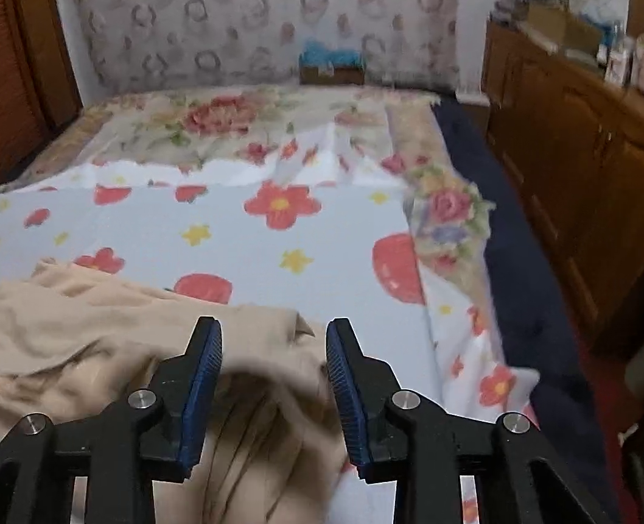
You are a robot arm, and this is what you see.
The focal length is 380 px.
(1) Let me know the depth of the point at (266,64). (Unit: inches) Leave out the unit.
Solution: 72.6
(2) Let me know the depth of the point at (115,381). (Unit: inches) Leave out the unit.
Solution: 5.6
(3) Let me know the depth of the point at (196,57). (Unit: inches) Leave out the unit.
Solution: 70.7
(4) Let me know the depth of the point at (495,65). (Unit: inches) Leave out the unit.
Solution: 65.0
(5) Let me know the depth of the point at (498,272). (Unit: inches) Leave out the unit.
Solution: 25.0
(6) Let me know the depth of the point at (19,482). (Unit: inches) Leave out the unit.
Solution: 1.8
